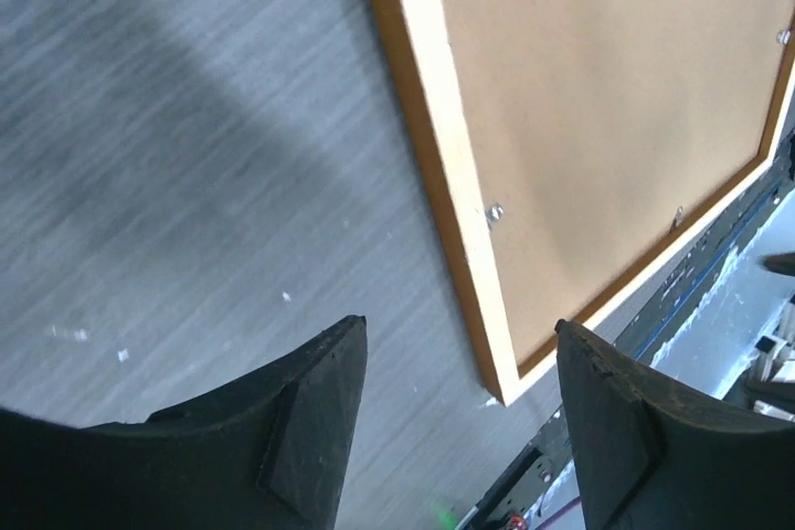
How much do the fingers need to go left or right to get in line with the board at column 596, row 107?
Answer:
Maybe 2.8 inches to the right.
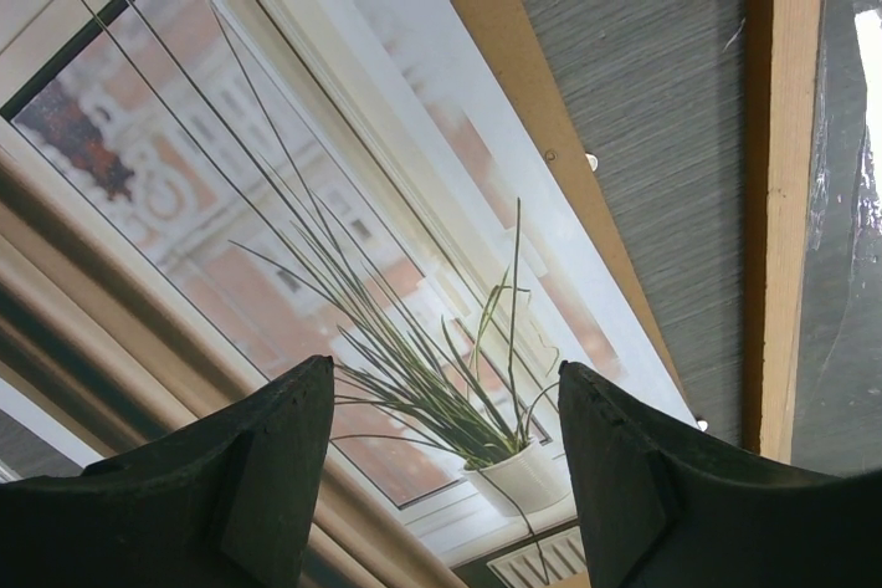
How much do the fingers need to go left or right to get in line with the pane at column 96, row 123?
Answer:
Maybe 5.4 inches to the left.
